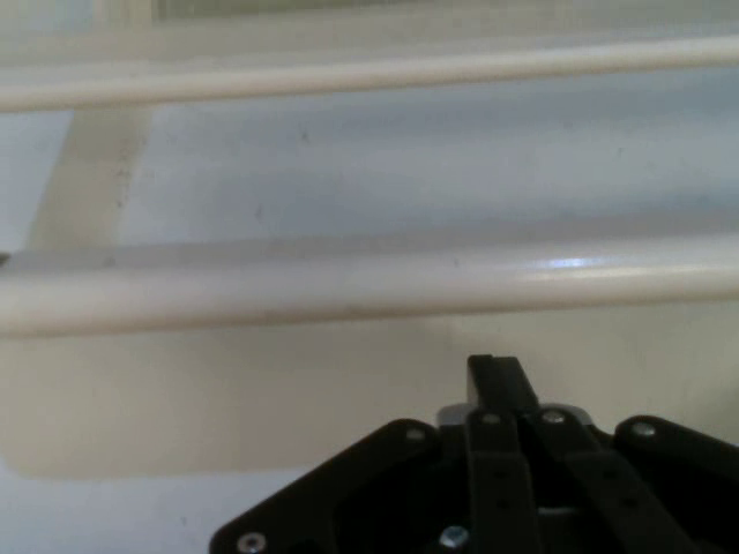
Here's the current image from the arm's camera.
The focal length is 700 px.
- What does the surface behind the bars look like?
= Pale, with whitish and beige areas.
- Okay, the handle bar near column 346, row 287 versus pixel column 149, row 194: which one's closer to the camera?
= handle bar near column 346, row 287
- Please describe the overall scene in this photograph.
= A dark gripper with visible screws extends into the view from the lower edge. Beyond it, two pale, smooth bars run across the view in front of a surface with off-white and beige areas. A bright reflection is visible on the nearer bar.
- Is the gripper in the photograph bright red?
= No, it is black.
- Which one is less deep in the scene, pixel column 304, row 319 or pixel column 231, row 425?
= pixel column 304, row 319
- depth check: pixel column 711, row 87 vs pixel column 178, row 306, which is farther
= pixel column 711, row 87
